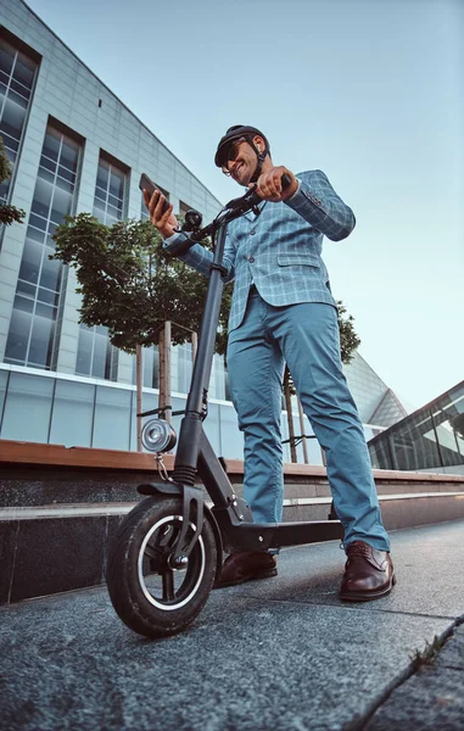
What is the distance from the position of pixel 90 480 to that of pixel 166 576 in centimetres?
117

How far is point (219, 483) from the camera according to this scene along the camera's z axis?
1.41 meters

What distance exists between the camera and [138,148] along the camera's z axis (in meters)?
25.0

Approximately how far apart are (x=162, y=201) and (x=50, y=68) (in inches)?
1054

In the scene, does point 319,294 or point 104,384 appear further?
point 104,384

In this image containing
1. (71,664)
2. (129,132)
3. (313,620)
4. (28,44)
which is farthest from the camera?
(129,132)

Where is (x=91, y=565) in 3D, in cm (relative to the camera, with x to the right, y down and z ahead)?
(-66, 95, 198)

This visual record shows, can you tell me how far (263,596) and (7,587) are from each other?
40.7 inches

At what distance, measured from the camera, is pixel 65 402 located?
16.2 m

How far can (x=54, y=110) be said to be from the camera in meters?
21.2

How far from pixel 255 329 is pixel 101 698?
151 centimetres

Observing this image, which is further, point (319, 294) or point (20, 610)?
point (319, 294)

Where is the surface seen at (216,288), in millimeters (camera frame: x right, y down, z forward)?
(-60, -293, 1590)

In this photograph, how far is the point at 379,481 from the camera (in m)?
4.86

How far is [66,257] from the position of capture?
20.9ft

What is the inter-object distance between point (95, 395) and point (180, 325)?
11543 millimetres

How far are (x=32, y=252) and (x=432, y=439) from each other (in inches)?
697

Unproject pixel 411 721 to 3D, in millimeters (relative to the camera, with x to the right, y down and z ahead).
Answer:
(261, 519, 611)

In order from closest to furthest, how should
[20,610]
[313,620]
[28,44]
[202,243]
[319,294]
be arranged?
[313,620], [20,610], [319,294], [202,243], [28,44]

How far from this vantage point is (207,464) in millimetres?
1393

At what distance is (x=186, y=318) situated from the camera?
6.79 meters

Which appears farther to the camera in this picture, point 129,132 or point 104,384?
point 129,132

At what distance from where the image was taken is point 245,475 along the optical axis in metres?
1.97
